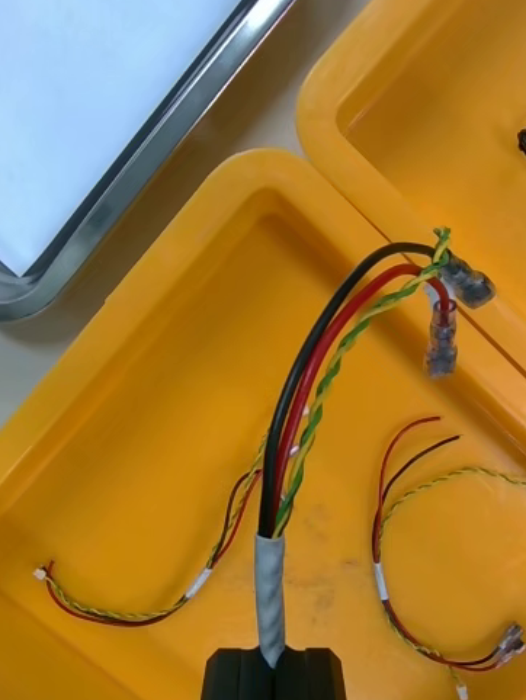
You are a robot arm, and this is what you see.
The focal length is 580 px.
the spot at (x=95, y=279) distance from lens (inches) = 11.7
the spot at (x=198, y=479) ↔ the spot at (x=377, y=540) distance (inches) = 4.1
the spot at (x=377, y=540) z distance from camera (inches) = 12.2
distance camera to the spot at (x=400, y=112) (inches) = 10.8
camera range to the spot at (x=430, y=555) (inches) = 12.2
the spot at (x=294, y=98) z-depth (inches) = 11.0
measured depth of the spot at (x=291, y=57) (inches) = 10.9
the spot at (x=198, y=479) z-depth (inches) = 12.2
